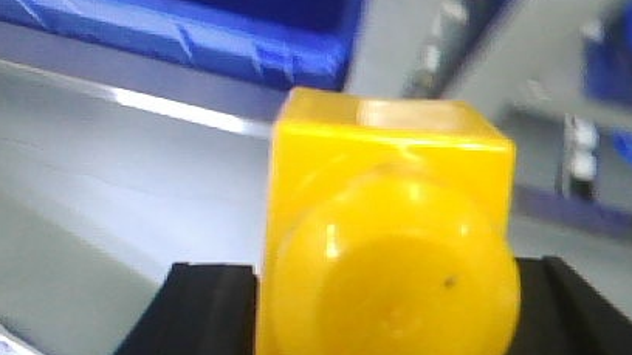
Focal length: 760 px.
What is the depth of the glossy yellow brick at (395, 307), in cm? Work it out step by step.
Physical size ~ 3.0 cm
Opposite edges: (257, 297), (517, 316)
Size in pixels = sqrt((517 - 257)**2 + (316 - 297)**2) = 261 px
Depth = focal length * physical size / size in pixels = 760 * 3.0 / 261 = 8.7 cm
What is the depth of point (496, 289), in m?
0.086
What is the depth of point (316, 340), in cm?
8.2
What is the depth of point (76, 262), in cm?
101.0
